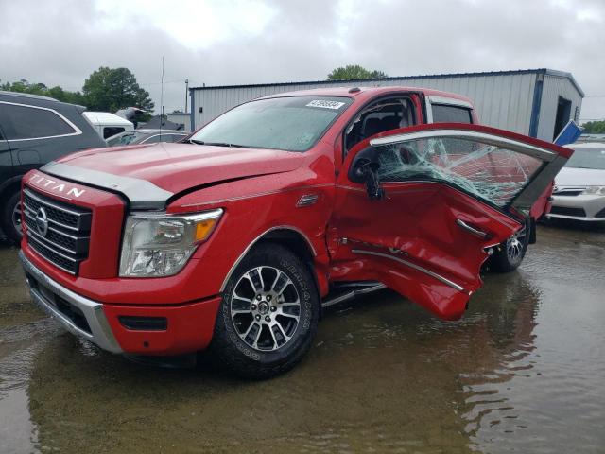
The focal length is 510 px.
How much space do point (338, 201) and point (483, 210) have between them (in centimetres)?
97

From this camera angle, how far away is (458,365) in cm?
346

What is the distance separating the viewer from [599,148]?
10320 millimetres

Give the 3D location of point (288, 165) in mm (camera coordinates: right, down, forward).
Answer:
(-86, -383, 3217)

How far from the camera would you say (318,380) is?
10.4 ft

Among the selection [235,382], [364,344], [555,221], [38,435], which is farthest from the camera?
[555,221]

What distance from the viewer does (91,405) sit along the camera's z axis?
2805 millimetres

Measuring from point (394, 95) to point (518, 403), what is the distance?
246cm

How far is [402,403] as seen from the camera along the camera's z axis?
2936 mm

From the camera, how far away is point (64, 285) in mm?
2814

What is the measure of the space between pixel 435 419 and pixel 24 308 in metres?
3.32

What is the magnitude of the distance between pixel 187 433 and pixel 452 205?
220cm

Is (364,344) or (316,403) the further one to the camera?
(364,344)

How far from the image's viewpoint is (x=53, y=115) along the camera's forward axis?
20.2 feet

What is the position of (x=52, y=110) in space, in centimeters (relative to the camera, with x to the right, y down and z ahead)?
(-301, -141, 617)

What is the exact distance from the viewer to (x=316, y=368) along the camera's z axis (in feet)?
10.9

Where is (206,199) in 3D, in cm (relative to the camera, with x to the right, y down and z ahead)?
(-51, -15, 271)

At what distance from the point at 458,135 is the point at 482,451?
1.81 metres

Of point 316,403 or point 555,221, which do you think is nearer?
point 316,403

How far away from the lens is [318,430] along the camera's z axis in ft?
8.65

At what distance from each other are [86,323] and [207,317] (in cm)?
64

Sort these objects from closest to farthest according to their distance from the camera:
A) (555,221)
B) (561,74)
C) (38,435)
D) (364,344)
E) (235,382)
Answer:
(38,435), (235,382), (364,344), (555,221), (561,74)

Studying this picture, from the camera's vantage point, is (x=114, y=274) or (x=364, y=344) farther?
(x=364, y=344)
